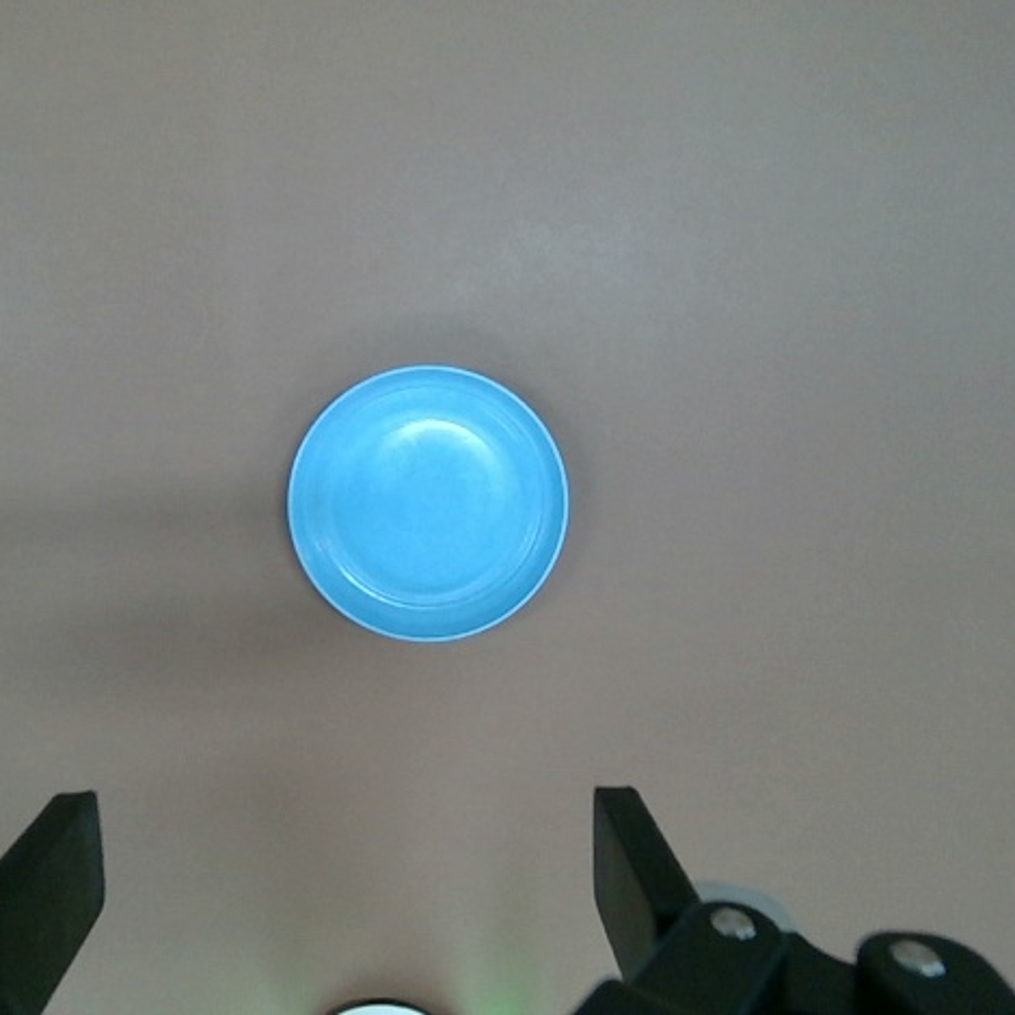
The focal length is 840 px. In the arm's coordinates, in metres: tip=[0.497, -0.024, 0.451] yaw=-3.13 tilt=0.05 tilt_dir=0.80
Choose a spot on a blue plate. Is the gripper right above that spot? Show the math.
Blue plate: at (428, 495)
Spot straight below the gripper: (404, 487)
Offset right in the picture ~ 0.018 m
Offset up in the picture ~ -0.005 m
Picture right, in the arm's axes = (cos(yaw), sin(yaw)) = (cos(-3.13), sin(-3.13)) = (-1.000, -0.012)
Picture up, in the arm's axes = (-sin(yaw), cos(yaw)) = (0.012, -1.000)
Move = offset right * picture right + offset up * picture up = 0.018 * (-1.000, -0.012) + (-0.005) * (0.012, -1.000) = (-0.018, 0.005) m
Goal = tip + move = (0.497, -0.024) + (-0.018, 0.005) = (0.479, -0.019) m
Distance to move = sqrt((-0.018)**2 + 0.005**2) = 0.019 m
Lined up (within 0.02 m)? 0.019 < 0.02, so yes
